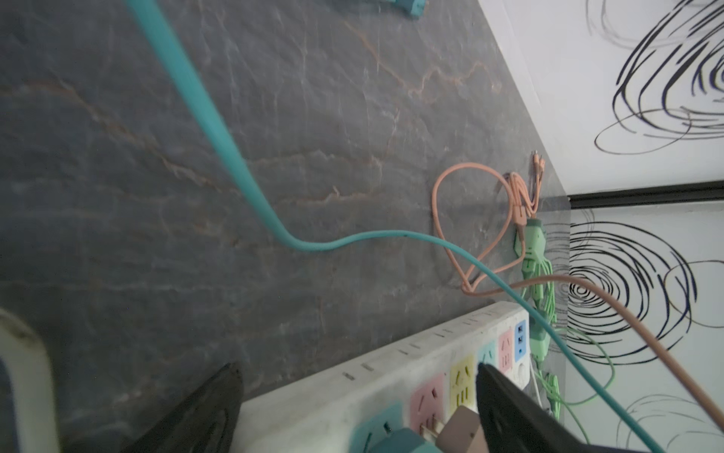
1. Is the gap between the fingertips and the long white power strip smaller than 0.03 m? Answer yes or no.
no
